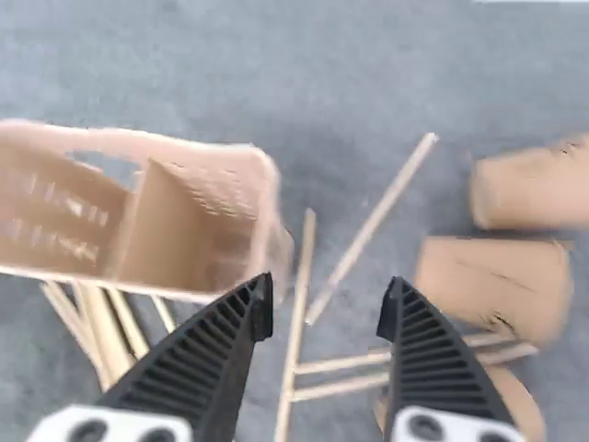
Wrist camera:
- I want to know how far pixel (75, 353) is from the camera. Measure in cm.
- Around 33.1 cm.
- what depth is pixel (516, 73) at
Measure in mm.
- 375 mm, roughly.
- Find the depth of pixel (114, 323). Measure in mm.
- It's about 336 mm away.
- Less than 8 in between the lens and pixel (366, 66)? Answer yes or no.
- No
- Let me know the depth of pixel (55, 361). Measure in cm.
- It's about 33.0 cm away.
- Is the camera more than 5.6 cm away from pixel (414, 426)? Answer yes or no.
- Yes
